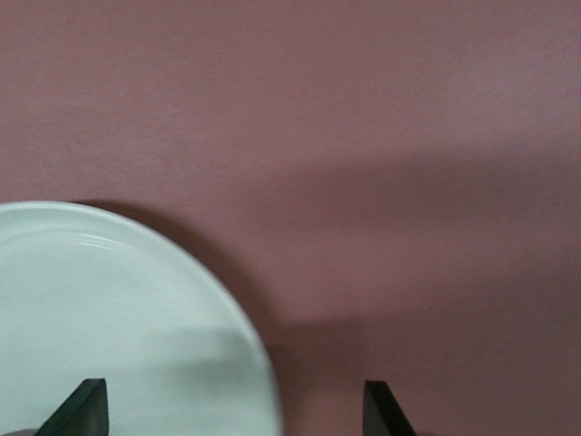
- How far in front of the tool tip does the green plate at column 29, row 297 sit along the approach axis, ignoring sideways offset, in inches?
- Roughly 1.9 in.
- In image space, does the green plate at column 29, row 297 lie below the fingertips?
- Nope.
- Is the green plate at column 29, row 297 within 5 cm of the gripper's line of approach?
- Nope
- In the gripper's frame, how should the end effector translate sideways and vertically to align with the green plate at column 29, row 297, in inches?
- Left by 4.0 in / up by 1.2 in.
